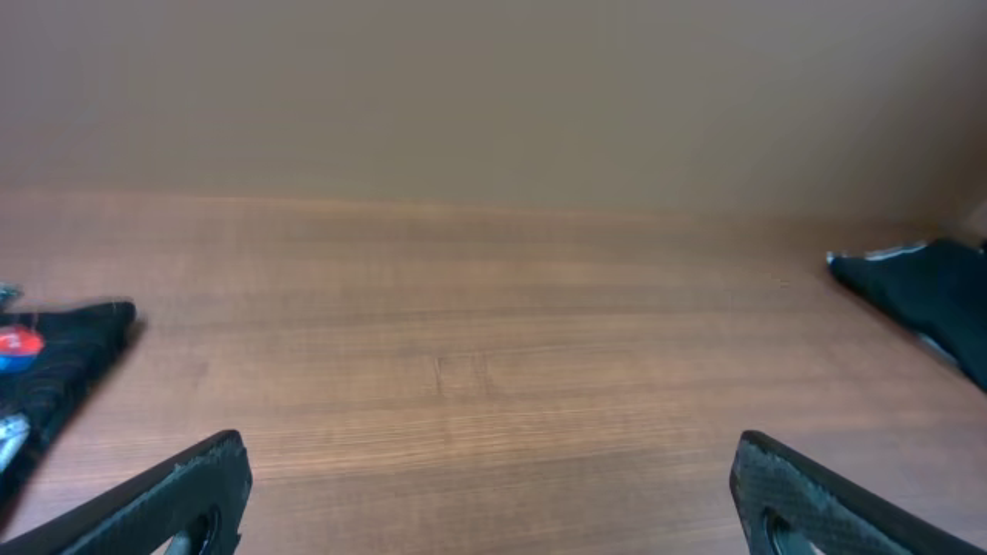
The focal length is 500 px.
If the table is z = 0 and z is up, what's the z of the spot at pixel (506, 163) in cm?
5.8
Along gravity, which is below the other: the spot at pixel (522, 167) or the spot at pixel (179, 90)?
spot at pixel (522, 167)
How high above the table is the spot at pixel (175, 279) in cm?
0.0
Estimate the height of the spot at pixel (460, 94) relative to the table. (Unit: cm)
13.5
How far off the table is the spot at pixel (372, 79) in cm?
14.2
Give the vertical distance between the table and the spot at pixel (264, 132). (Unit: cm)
7.5
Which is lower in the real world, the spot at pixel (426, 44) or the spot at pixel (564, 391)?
spot at pixel (564, 391)
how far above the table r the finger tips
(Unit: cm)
18.6
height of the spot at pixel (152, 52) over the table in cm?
14.7
